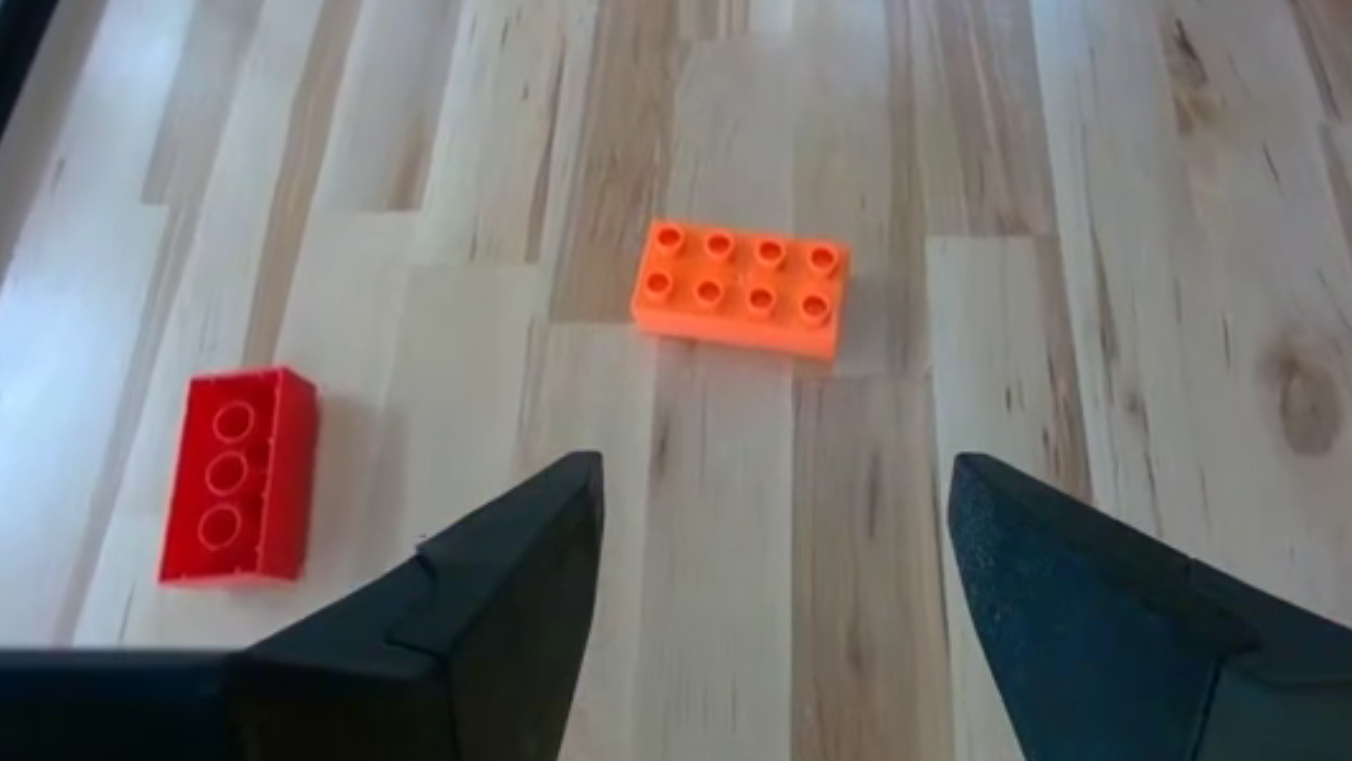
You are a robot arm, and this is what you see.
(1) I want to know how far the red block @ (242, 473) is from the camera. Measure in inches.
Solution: 9.9 inches.
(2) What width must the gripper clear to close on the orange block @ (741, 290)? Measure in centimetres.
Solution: 3.3 centimetres.
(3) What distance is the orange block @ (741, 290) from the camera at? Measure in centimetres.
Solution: 25.3 centimetres.
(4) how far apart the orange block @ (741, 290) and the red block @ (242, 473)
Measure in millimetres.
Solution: 164 millimetres.
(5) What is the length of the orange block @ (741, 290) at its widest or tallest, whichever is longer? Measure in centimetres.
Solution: 6.3 centimetres.
